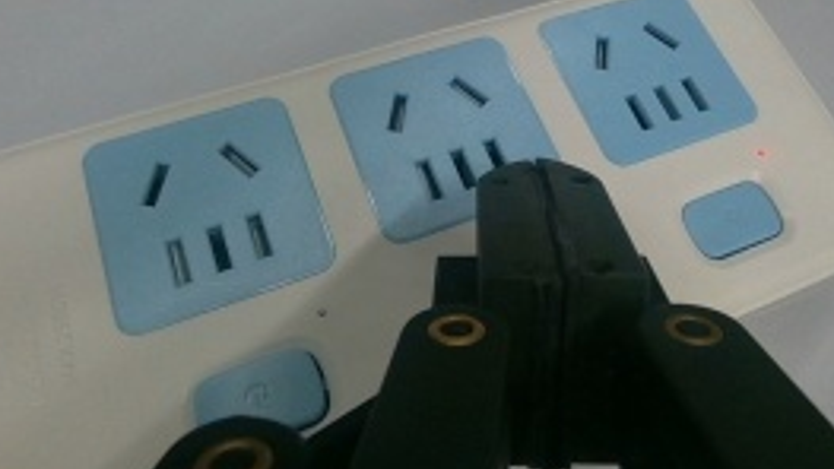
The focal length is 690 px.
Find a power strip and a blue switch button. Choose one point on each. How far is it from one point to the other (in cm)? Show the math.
Power strip: pixel (144, 277), depth ~ 10.6 cm
Blue switch button: pixel (734, 220), depth ~ 12.2 cm
Offset in the image plane ~ 9.8 cm
Depth offset = 12.2 - 10.6 = 1.6 cm
Straight-line distance = sqrt(offset in the image plane**2 + depth offset**2) = sqrt(9.8**2 + 1.6**2) = 9.9 cm
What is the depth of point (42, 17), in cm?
16.0
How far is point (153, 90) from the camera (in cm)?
15.5
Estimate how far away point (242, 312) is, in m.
0.10
